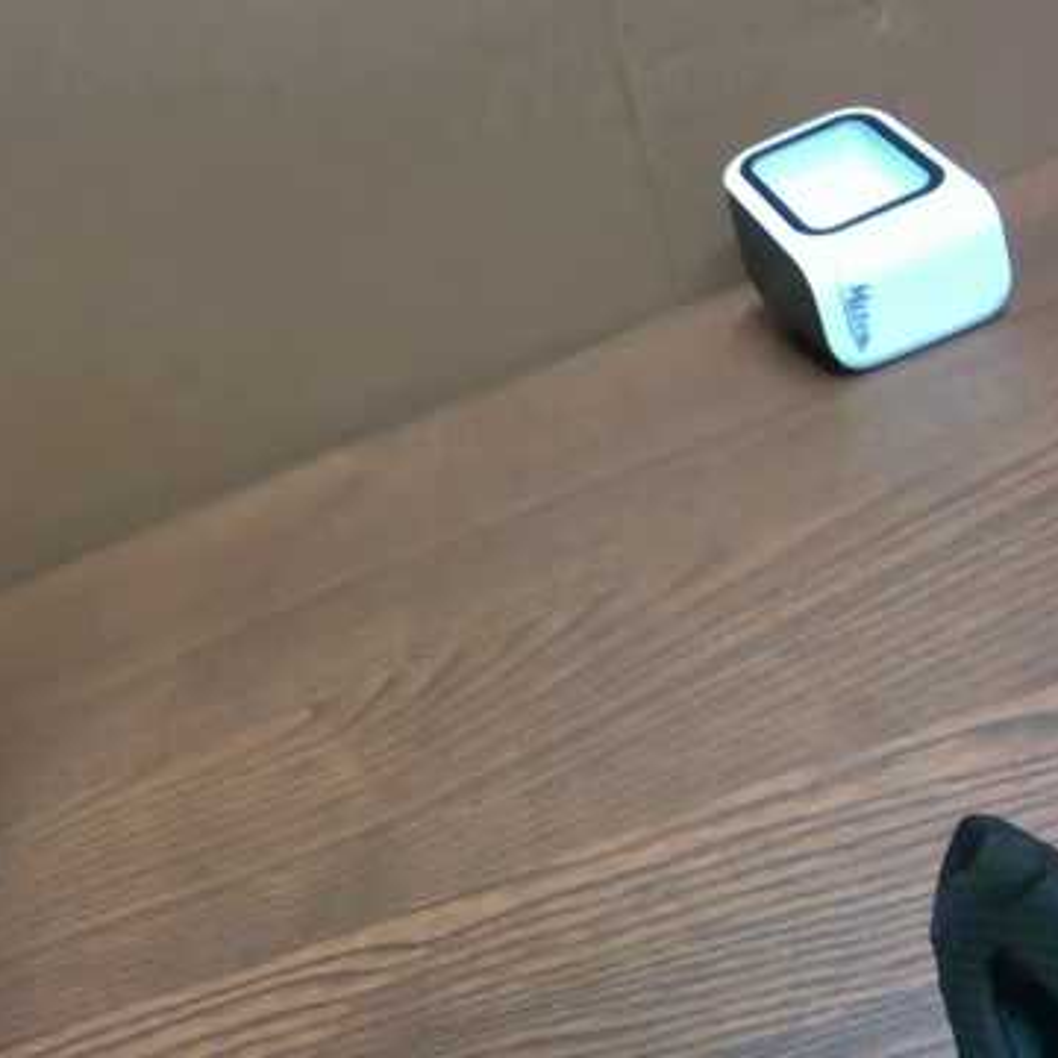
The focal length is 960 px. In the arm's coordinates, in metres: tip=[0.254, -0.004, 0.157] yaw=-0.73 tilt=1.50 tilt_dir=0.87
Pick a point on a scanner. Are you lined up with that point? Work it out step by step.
Scanner: pixel (874, 236)
Where the gripper would land if lowered vertically: below the image
Offset right in the image ≈ 0.186 m
Offset up in the image ≈ 0.384 m
Image right, in the arm's axes = (cos(yaw), sin(yaw)) = (cos(-0.73), sin(-0.73)) = (0.745, -0.667)
Image up, in the arm's axes = (-sin(yaw), cos(yaw)) = (0.667, 0.745)
Move = offset right × image right + offset up × image up = 0.186 × (0.745, -0.667) + 0.384 × (0.667, 0.745) = (0.395, 0.162) m
New position = tip + move = (0.254, -0.004) + (0.395, 0.162) = (0.649, 0.158) m
Distance to move = √(0.395² + 0.162²) = 0.427 m
Lined up (within 0.02 m)? 0.427 ≥ 0.02, so no
